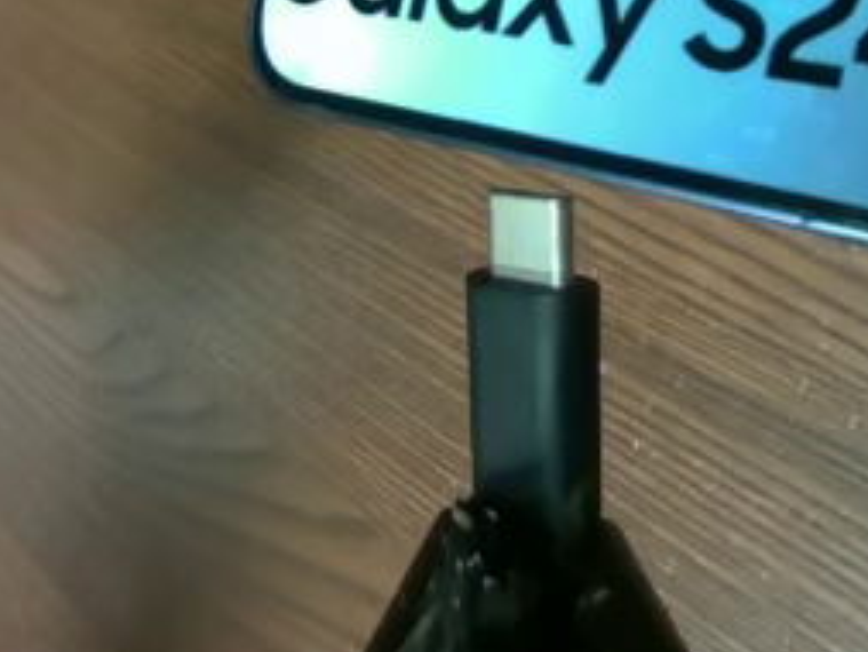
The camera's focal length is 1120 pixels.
Can you estimate how long the charger is?
a. 1.9 inches b. 1.0 inches c. 0.5 inches
Answer:
b.
how far away is the charger from the camera in this shot
a. 7.5 inches b. 3.5 inches
Answer:
b.
The charger width?
Answer:
0.4 inches
